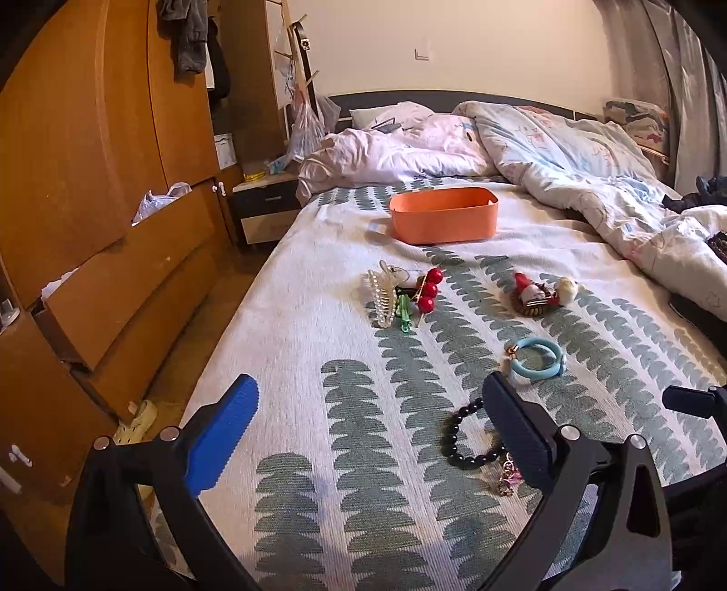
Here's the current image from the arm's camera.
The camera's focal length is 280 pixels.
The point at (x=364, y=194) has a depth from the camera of 82.1 centimeters.
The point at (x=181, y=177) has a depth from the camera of 101.8 centimeters.
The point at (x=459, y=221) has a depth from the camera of 44.4 centimeters.
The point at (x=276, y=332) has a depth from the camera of 31.8 centimeters.
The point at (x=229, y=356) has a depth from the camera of 30.5 centimeters.
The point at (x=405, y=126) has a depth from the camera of 109.0 centimeters.
